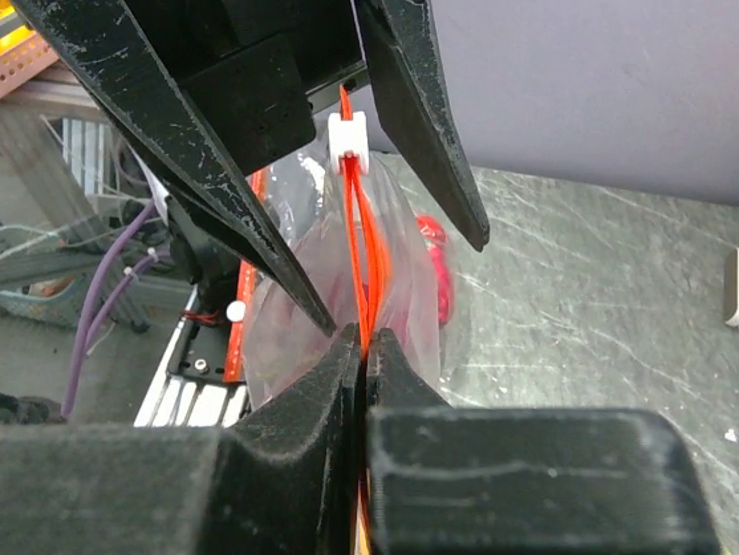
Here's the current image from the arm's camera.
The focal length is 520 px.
what depth is the spot at pixel (573, 271) at
(in metres)

0.591

Is it the case that the spot at pixel (60, 324) is closer to the camera than the spot at pixel (16, 468)?

No

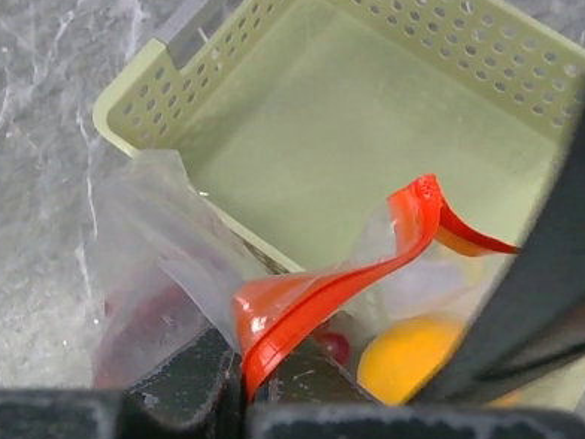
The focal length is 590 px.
what depth is the spot at pixel (543, 160) at
(in metres)

0.408

Is it the case that the spot at pixel (349, 427) is closer to the camera than the spot at pixel (576, 135)?

Yes

